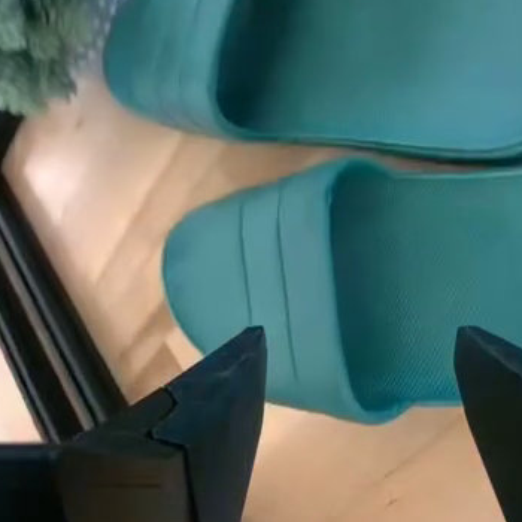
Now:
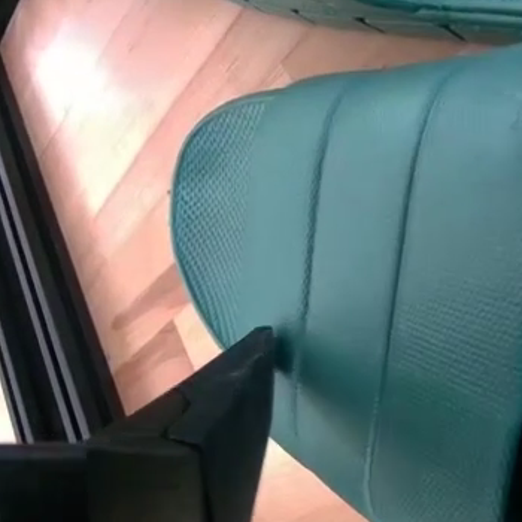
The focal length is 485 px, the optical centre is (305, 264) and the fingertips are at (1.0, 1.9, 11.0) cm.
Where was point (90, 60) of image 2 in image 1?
[79, 172]
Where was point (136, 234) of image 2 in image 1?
[129, 289]
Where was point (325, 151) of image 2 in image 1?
[242, 235]
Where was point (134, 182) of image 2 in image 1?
[124, 254]
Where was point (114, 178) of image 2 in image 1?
[107, 253]
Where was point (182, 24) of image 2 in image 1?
[146, 144]
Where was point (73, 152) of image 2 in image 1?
[73, 240]
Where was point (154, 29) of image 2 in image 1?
[127, 148]
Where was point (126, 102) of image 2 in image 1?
[110, 200]
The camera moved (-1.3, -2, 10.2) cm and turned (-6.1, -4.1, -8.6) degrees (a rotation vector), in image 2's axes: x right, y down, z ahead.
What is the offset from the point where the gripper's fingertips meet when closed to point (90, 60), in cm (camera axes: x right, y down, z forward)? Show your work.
Match in image 1: (79, 172)
Lens distortion: small
Without the rotation = (79, 172) rotated by (6.1, 4.1, 8.6) degrees = (134, 90)
Parallax in x = 134 - 90 = 44 px
Pixels from centre = 134 - 305 = -171 px
Depth = (focal length × move right - pixels from centre × move ahead) / parallax = (485 × (-1.3) - (-171) × 10.2) / 44 = (-630.5 - (-1744.2)) / 44 = 1113.7 / 44 = 25.3 cm
Right of the camera ≈ -11.3 cm
Down from the camera ≈ -10.7 cm
From the fingertips = (right, down, depth) - fingertips = (-11.3, -10.7, 25.3) - (1.0, 1.9, 11.0) = (-12.3, -12.6, 14.3) cm
Between the fingers? no
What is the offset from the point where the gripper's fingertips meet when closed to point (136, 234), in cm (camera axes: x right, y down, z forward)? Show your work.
Match in image 1: (129, 289)
Lens distortion: small
Without the rotation = (129, 289) rotated by (6.1, 4.1, 8.6) degrees = (169, 214)
Parallax in x = 169 - 136 = 33 px
Pixels from centre = 169 - 305 = -136 px
Depth = (focal length × move right - pixels from centre × move ahead) / parallax = (485 × (-1.3) - (-136) × 10.2) / 33 = (-630.5 - (-1387.2)) / 33 = 756.7 / 33 = 22.9 cm
Right of the camera = (x - centre x) × depth / focal length = (136 - 305) × 22.9 / 485 = -8.0 cm
Down from the camera = (y - centre y) × depth / focal length = (234 - 264) × 22.9 / 485 = -1.4 cm
From the fingertips = (right, down, depth) - fingertips = (-8.0, -1.4, 22.9) - (1.0, 1.9, 11.0) = (-9.0, -3.3, 11.9) cm
Between the fingers? no
